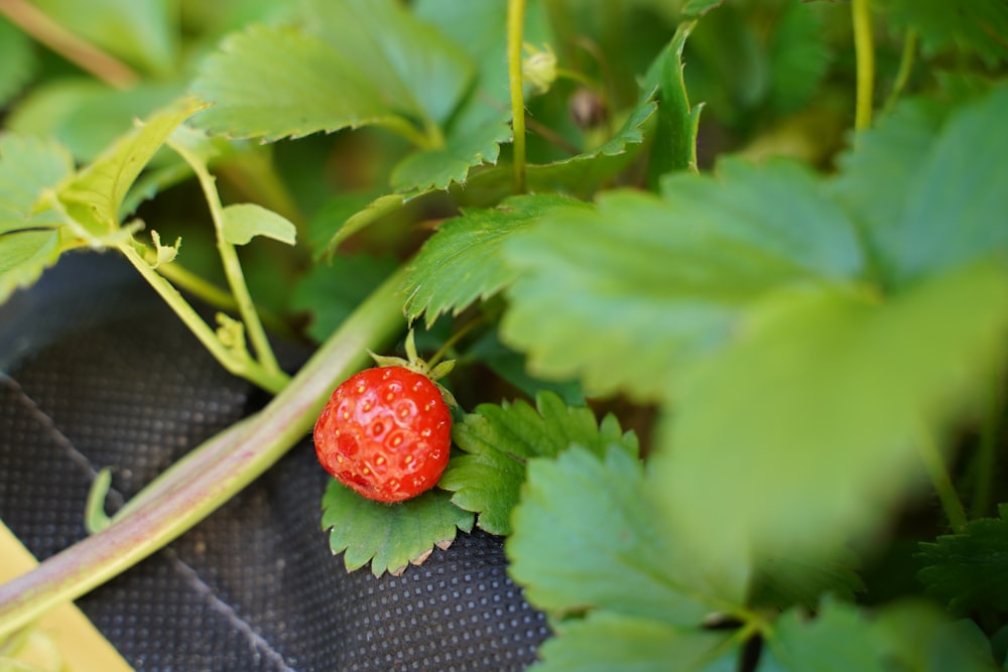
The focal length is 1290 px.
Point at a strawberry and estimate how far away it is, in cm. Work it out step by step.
Position in the image: (387, 428)
Edges: (357, 491), (411, 333)
Size in pixels = √((411 − 357)² + (491 − 333)²) = 167 px
Actual size ≈ 2.6 cm
Distance = focal length × actual size / size in pixels = 1290 × 2.6 / 167 = 20.1 cm
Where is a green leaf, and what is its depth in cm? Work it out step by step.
Position in the image: (667, 273)
Edges: (501, 333), (837, 207)
Size in pixels = √((837 − 501)² + (333 − 207)²) = 359 px
Actual size ≈ 4.4 cm
Distance = focal length × actual size / size in pixels = 1290 × 4.4 / 359 = 15.8 cm
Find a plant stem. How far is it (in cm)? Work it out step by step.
Position in the image: (232, 265)
Edges: (179, 144), (272, 374)
Size in pixels = √((272 − 179)² + (374 − 144)²) = 248 px
Actual size ≈ 4.2 cm
Distance = focal length × actual size / size in pixels = 1290 × 4.2 / 248 = 21.8 cm
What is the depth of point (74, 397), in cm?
23.7
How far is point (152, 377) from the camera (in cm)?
24.2
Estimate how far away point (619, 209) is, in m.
0.164
